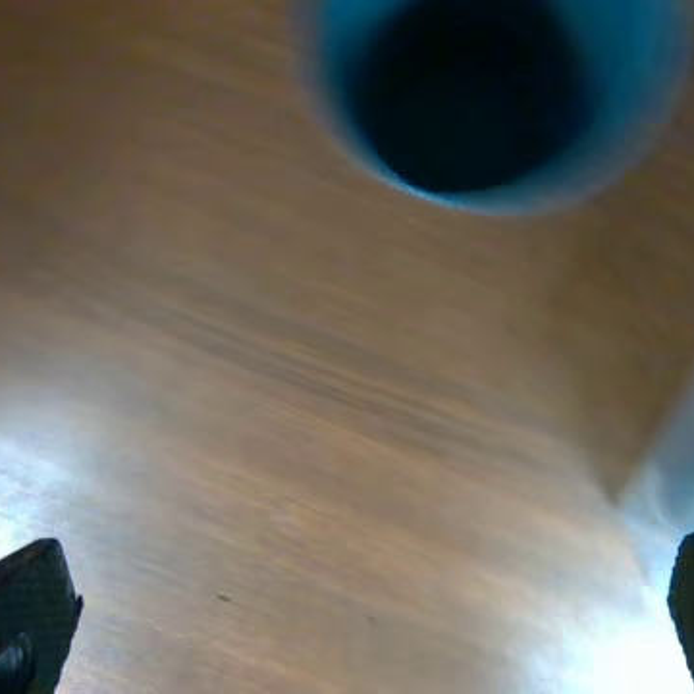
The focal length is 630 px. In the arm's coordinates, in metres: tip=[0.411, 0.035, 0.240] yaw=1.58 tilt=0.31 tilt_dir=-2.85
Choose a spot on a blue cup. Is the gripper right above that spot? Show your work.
Blue cup: at (500, 97)
Spot straight below the gripper: (418, 338)
Offset right in the picture ~ 0.039 m
Offset up in the picture ~ 0.124 m
Picture right, in the arm's axes = (cos(yaw), sin(yaw)) = (cos(1.58), sin(1.58)) = (-0.009, 1.000)
Picture up, in the arm's axes = (-sin(yaw), cos(yaw)) = (-1.000, -0.009)
Move = offset right * picture right + offset up * picture up = 0.039 * (-0.009, 1.000) + 0.124 * (-1.000, -0.009) = (-0.124, 0.038) m
Goal = tip + move = (0.411, 0.035) + (-0.124, 0.038) = (0.287, 0.073) m
Distance to move = sqrt((-0.124)**2 + 0.038**2) = 0.130 m
Lined up (within 0.02 m)? 0.130 >= 0.02, so no
